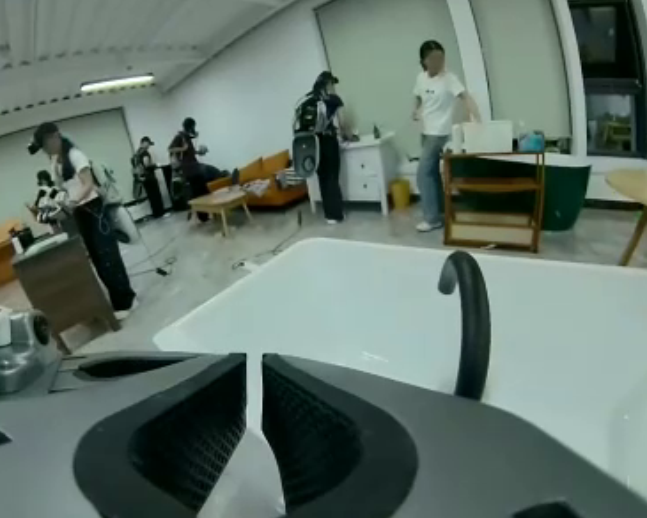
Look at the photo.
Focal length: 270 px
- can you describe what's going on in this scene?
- it's a big bright room with several people standing around, many of them wearing caps and backpacks, working at different pieces of furniture. there's a large white basin up close with the gripper in front of it. an orange sofa, a low wooden table and a white cabinet are further back.
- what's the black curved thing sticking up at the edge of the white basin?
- a faucet
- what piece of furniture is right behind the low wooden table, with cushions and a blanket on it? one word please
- sofa
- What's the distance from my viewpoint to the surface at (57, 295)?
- 1.13 metres
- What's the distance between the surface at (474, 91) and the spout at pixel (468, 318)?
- 2.90 metres
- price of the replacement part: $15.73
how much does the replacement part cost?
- $15.73
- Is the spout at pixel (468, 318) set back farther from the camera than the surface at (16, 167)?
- nope
